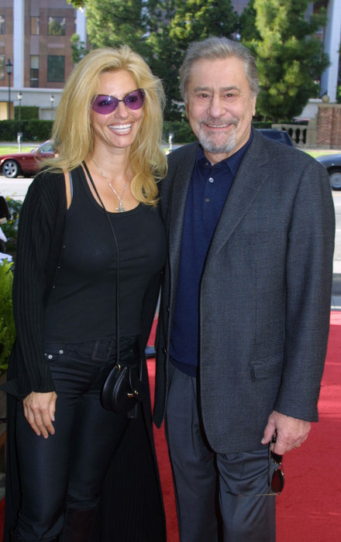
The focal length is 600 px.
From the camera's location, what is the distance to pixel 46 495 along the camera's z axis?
2273mm

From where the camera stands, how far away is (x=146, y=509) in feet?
9.12

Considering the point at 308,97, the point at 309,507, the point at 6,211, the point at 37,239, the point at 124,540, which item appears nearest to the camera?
the point at 37,239

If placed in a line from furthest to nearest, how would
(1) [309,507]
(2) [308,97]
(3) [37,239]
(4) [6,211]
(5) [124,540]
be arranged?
(2) [308,97]
(4) [6,211]
(1) [309,507]
(5) [124,540]
(3) [37,239]

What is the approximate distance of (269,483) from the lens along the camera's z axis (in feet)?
7.83

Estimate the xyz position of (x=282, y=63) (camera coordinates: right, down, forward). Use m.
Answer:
(5.85, -10.83, 31.39)

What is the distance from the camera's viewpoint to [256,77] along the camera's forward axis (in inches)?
98.0

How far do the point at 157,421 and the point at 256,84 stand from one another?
1520 mm

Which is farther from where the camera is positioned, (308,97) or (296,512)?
(308,97)

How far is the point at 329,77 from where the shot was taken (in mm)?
48156

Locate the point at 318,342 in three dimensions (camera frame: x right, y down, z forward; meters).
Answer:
(0.54, 0.26, 2.21)

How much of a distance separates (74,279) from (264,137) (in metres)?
0.98

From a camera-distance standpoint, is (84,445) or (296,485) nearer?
(84,445)

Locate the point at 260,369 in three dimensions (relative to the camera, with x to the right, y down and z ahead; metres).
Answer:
(0.35, 0.38, 2.33)

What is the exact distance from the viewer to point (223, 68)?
2.39 meters

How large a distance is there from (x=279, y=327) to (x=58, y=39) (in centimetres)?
5485

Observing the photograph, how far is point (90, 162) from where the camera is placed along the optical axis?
2.51 metres

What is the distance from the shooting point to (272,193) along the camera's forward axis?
2.24 m

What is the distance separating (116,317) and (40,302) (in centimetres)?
31

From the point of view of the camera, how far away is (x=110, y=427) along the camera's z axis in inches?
97.7

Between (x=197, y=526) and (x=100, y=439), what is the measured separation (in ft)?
2.17

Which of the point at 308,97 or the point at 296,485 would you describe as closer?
the point at 296,485

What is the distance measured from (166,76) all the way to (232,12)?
225 inches
